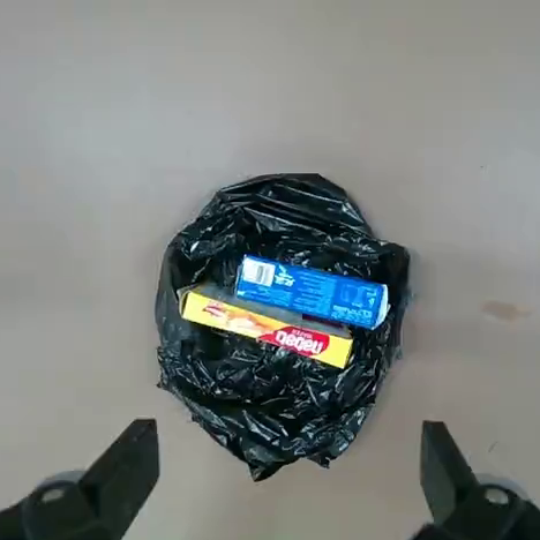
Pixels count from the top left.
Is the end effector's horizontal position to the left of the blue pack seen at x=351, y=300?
Yes

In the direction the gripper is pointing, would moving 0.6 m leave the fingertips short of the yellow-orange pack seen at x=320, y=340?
No

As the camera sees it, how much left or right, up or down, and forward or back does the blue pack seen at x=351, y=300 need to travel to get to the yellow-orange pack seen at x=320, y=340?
0.038 m to the left, 0.046 m down and 0.029 m back

